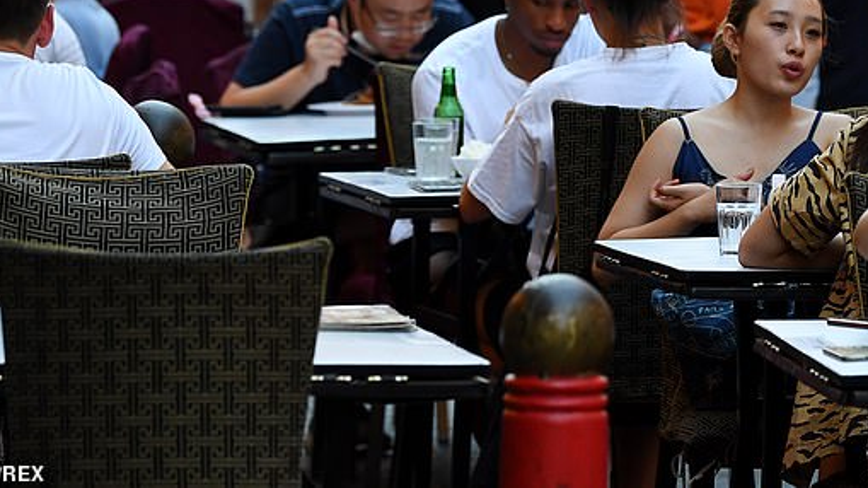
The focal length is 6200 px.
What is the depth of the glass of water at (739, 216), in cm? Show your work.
Edge pixels: (737, 180), (735, 255)
Real size ≈ 16.6 cm
Size in pixels = √((737 − 735)² + (255 − 180)²) = 75 px
Depth = focal length × real size / size in pixels = 6200 × 16.6 / 75 = 1372.3 cm
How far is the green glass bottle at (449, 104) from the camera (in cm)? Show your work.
Edge pixels: (449, 66), (456, 152)
Real size ≈ 23.2 cm
Size in pixels = √((456 − 449)² + (152 − 66)²) = 86 px
Depth = focal length × real size / size in pixels = 6200 × 23.2 / 86 = 1672.6 cm
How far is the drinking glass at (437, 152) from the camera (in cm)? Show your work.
Edge pixels: (434, 116), (436, 188)
Real size ≈ 18.9 cm
Size in pixels = √((436 − 434)² + (188 − 116)²) = 72 px
Depth = focal length × real size / size in pixels = 6200 × 18.9 / 72 = 1627.5 cm
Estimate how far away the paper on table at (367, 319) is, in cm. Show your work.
Edge pixels: (319, 318), (413, 319)
Real size ≈ 17.8 cm
Size in pixels = √((413 − 319)² + (319 − 318)²) = 94 px
Depth = focal length × real size / size in pixels = 6200 × 17.8 / 94 = 1174.0 cm
